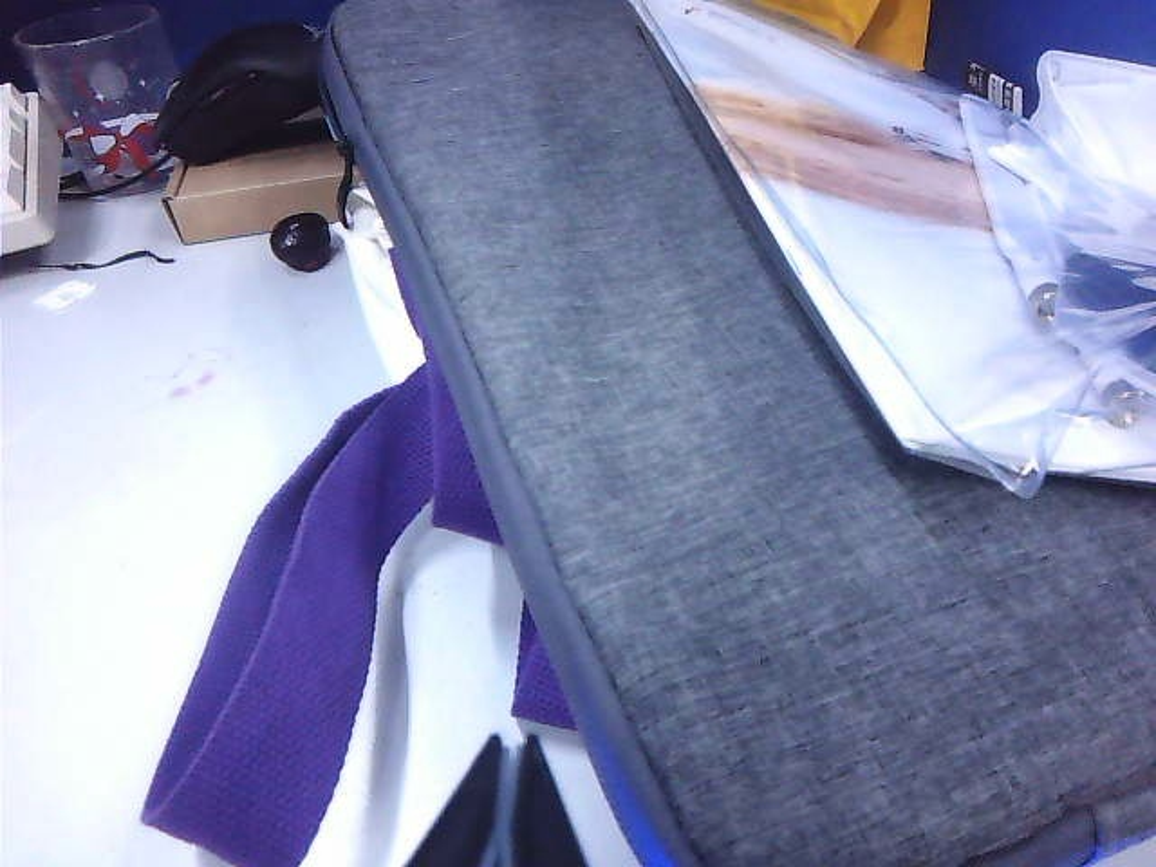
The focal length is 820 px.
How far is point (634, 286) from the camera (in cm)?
23.0
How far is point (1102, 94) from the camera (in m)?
0.346
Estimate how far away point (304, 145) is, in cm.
48.0
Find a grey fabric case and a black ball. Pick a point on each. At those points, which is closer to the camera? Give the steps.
Grey fabric case: at (837, 654), depth ≈ 14.3 cm
Black ball: at (298, 239), depth ≈ 41.1 cm
Depths: 14.3 < 41.1
Answer: grey fabric case
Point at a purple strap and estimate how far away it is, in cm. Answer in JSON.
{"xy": [259, 741], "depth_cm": 18.1}
